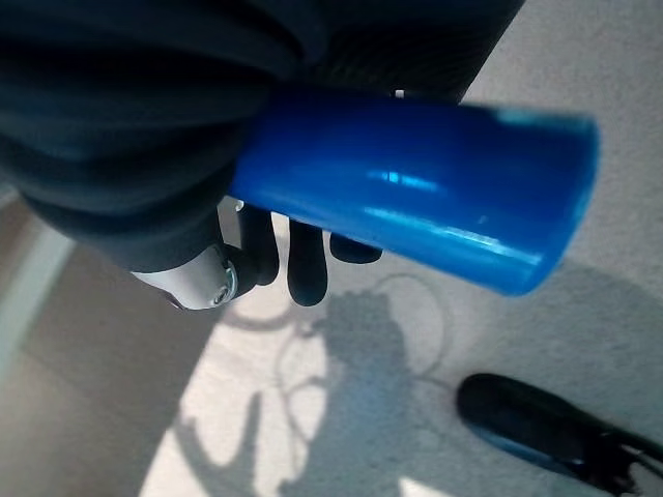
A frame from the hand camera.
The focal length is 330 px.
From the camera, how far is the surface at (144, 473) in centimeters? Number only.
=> 44.5
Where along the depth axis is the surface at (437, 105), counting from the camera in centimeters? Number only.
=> 6.7
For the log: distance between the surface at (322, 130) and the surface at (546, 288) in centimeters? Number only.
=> 42.7
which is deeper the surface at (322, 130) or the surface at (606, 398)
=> surface at (606, 398)
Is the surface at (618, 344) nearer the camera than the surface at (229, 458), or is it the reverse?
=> surface at (618, 344)
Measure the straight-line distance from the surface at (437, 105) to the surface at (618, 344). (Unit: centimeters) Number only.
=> 44.6
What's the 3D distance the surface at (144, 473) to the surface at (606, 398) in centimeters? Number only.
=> 57.3
